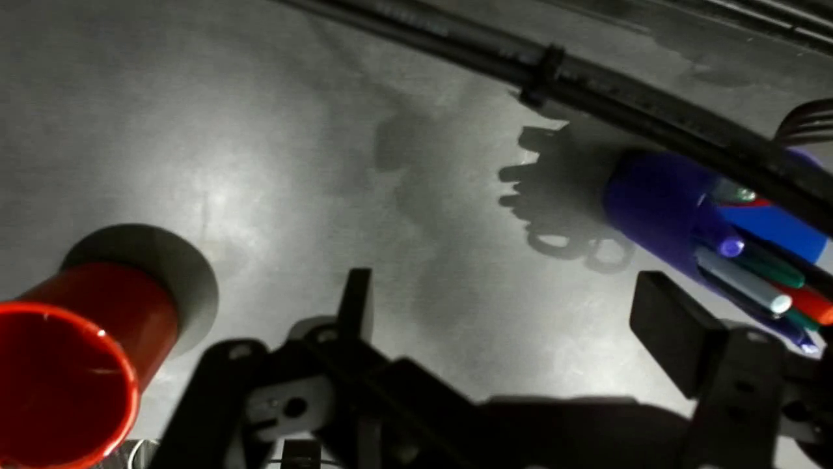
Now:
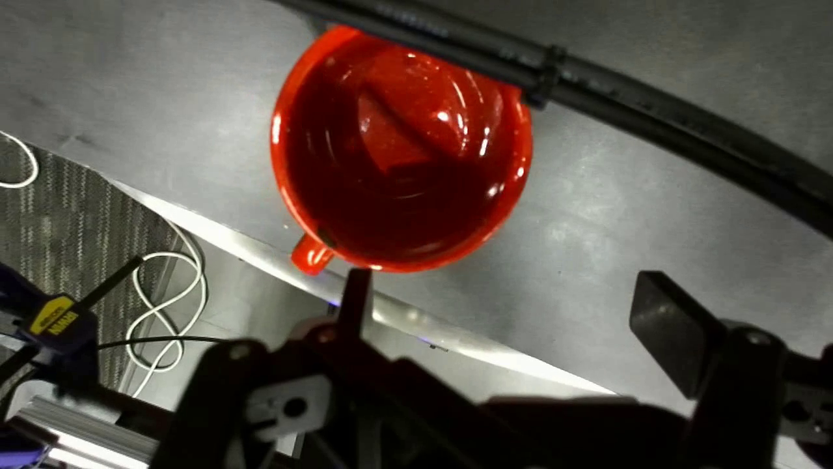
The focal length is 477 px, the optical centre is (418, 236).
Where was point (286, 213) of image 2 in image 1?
hidden
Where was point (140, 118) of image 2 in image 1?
out of view
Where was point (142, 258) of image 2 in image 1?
hidden
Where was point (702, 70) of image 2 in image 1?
[327, 190]
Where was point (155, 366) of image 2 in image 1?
out of view
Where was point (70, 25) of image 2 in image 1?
out of view
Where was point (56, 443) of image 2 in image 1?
out of view
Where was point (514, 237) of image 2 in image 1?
hidden
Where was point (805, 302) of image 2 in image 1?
[517, 317]
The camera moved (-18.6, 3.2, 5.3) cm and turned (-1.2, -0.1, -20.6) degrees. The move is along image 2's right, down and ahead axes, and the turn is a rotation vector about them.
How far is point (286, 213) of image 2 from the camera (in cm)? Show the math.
Match in image 1: hidden, so can't triangulate
Depth ≈ 25.4 cm
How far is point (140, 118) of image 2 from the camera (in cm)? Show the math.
Match in image 1: out of view, so can't triangulate
Depth ≈ 23.6 cm
